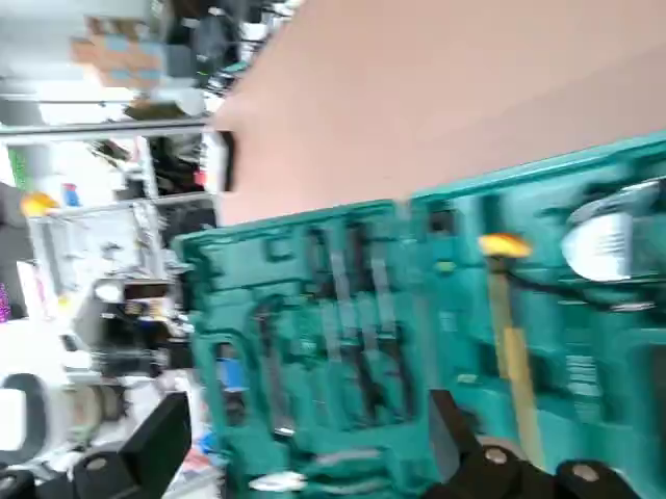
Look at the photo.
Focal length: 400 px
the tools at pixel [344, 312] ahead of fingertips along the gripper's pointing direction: 26.9 cm
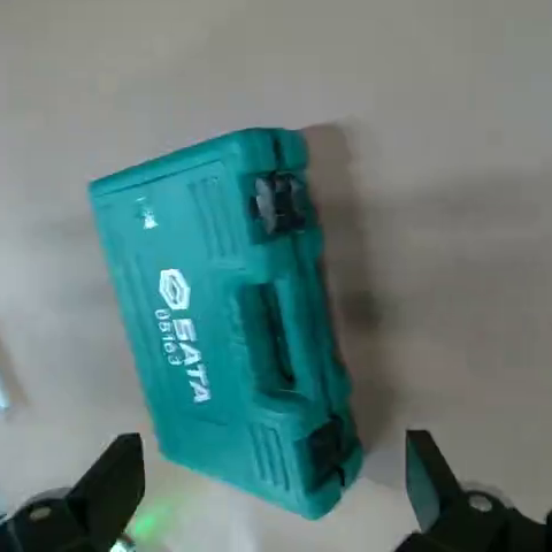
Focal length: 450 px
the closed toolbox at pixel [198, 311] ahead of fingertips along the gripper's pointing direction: 26.5 cm
